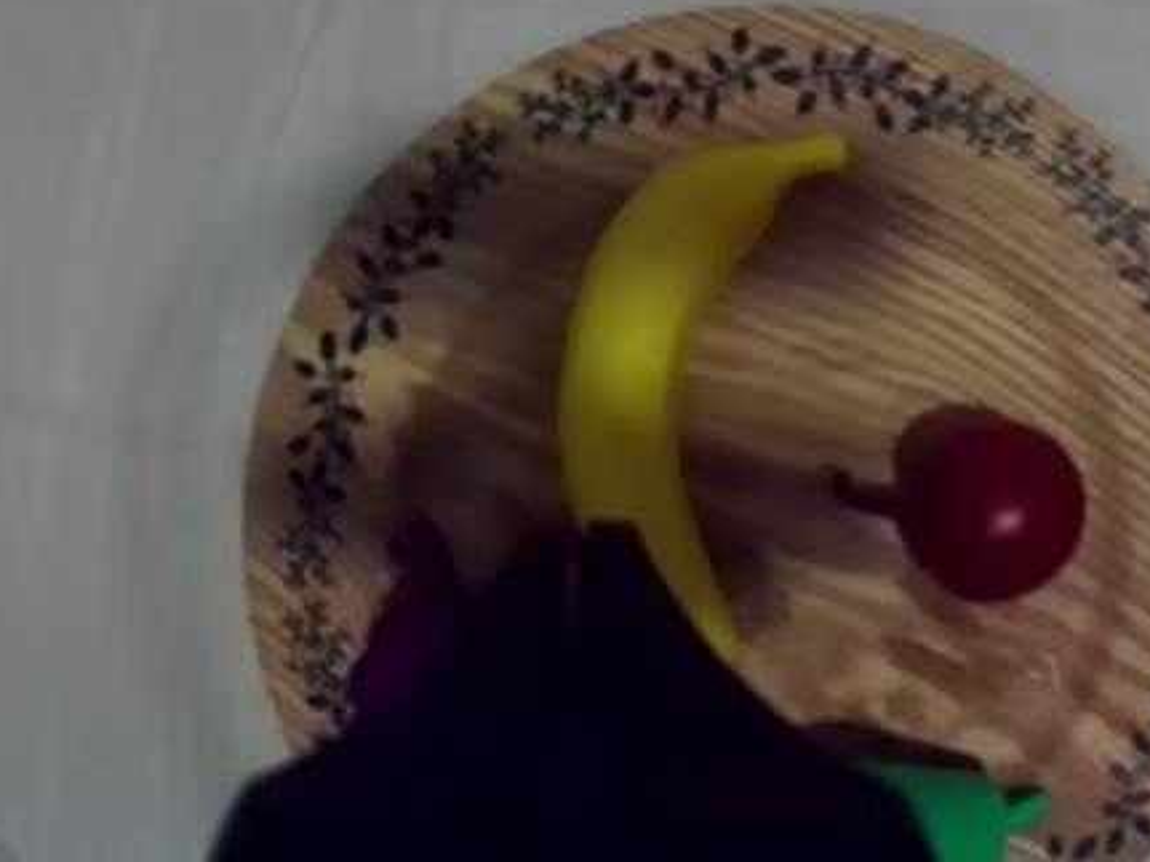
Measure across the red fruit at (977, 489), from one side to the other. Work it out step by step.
True size ≈ 4.5 cm
Edges: (915, 563), (1029, 428)
Apparent size = √((1029 − 915)² + (563 − 428)²) = 177 px
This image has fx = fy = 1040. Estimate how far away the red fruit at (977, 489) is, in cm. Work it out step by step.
Distance = focal length × true size / apparent size = 1040 × 4.5 / 177 = 26.4 cm
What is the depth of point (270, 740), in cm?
30.6
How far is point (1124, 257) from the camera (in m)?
0.270
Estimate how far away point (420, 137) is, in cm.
30.0
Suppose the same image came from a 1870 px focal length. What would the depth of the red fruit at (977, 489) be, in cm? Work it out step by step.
Distance = focal length × true size / apparent size = 1870 × 4.5 / 177 = 47.5 cm
